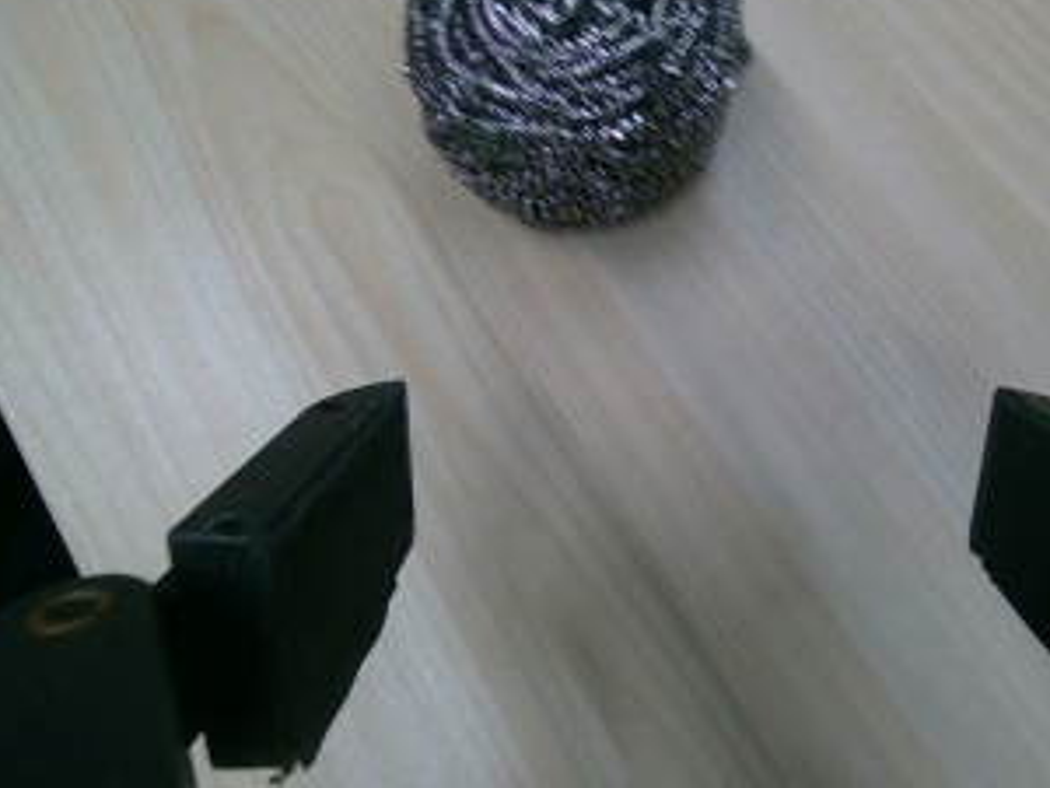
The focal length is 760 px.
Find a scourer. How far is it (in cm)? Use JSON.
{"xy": [579, 68], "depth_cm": 12.2}
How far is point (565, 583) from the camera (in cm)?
13.8
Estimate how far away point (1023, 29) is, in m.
0.165
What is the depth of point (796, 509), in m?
0.141
